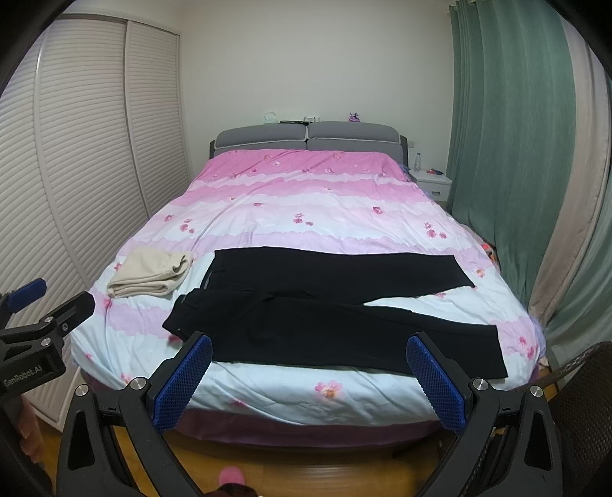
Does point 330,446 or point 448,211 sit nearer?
point 330,446

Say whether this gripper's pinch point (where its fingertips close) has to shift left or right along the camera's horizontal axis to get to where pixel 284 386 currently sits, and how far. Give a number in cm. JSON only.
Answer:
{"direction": "left", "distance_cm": 5.3}

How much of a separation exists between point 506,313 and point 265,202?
1.12 m

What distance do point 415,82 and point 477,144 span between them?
0.88 metres

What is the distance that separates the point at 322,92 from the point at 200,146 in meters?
1.40

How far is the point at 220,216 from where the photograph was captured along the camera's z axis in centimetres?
102.2

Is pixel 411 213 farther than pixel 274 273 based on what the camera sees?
Yes

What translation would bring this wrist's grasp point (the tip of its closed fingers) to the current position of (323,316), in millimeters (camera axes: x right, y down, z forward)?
(35, 98, 463)

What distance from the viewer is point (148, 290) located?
66.4cm

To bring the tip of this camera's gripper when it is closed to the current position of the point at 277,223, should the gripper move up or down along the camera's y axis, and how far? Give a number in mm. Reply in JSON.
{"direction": "up", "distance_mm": 203}

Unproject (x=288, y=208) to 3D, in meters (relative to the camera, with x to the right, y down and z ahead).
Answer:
(-0.092, -0.254, 1.057)

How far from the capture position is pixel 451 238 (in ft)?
2.82

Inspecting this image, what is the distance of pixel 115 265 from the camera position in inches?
30.66

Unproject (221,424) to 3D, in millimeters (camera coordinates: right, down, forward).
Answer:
(-236, 432, 496)

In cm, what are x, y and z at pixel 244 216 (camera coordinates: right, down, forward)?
(-28.6, -20.8, 100.2)

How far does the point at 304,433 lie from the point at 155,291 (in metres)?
0.63

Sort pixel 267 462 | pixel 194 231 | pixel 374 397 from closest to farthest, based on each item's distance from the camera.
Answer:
1. pixel 374 397
2. pixel 267 462
3. pixel 194 231

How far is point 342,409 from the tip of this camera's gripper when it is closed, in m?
0.42

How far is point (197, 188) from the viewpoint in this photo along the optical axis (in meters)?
1.40

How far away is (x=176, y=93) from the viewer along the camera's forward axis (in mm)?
1689

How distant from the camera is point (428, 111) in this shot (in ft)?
5.91

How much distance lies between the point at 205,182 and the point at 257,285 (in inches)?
44.93

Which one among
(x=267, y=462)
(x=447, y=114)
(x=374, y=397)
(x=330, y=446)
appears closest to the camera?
(x=374, y=397)

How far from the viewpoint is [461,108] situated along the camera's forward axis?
152.6cm

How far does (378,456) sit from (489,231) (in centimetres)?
176.7

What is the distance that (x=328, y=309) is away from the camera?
0.61 metres

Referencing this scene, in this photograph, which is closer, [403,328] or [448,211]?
[403,328]
